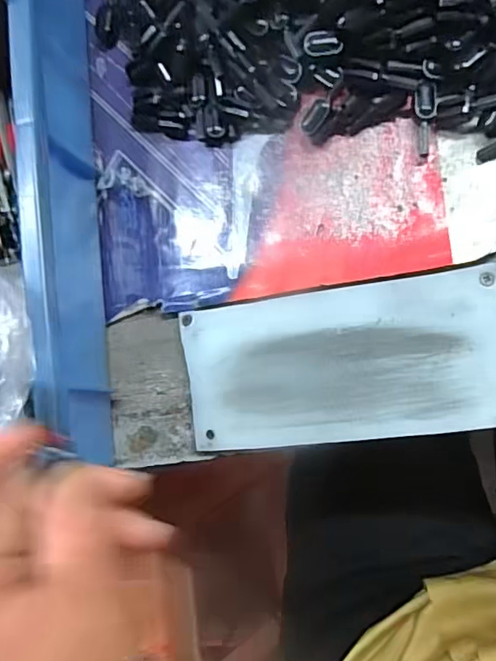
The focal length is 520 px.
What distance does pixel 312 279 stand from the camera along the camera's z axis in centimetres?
32.8

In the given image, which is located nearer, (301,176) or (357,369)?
(357,369)

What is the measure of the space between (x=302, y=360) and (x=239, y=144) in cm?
15.3

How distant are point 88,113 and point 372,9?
7.92 inches

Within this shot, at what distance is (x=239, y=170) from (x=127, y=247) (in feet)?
0.31

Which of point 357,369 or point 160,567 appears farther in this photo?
point 160,567

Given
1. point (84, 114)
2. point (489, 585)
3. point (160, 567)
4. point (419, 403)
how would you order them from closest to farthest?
point (419, 403)
point (489, 585)
point (84, 114)
point (160, 567)

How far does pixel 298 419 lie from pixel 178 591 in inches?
14.22

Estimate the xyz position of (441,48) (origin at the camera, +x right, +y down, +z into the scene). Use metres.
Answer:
(0.114, -0.159, 0.306)

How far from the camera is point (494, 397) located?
277mm

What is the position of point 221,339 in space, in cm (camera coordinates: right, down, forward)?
(-1.3, 0.9, 34.1)

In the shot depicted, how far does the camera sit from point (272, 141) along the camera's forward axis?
14.03 inches

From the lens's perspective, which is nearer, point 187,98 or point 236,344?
point 236,344

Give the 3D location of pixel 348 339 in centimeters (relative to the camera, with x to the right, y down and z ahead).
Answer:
(6.4, 0.8, 31.2)

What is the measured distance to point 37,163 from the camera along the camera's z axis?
0.32m

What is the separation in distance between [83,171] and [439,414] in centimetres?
27.9

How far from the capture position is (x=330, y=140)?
1.112 ft

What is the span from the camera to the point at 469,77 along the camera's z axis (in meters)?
0.30

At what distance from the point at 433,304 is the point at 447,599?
0.21 meters

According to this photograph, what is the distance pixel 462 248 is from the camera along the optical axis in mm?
300

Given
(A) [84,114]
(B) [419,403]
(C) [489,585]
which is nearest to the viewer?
(B) [419,403]

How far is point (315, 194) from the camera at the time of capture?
13.39 inches

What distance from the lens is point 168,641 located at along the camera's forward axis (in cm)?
53.9
